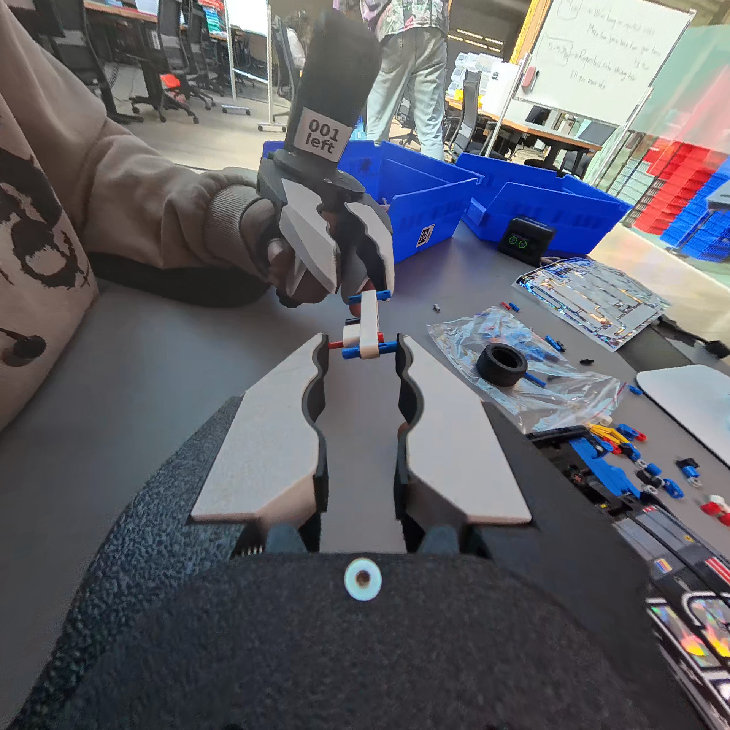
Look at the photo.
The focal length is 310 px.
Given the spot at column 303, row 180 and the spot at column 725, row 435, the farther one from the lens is the spot at column 725, row 435.
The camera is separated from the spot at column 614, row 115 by 231.4 centimetres.
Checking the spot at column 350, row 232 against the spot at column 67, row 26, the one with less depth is the spot at column 350, row 232.
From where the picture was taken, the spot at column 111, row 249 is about 29.6 centimetres away.
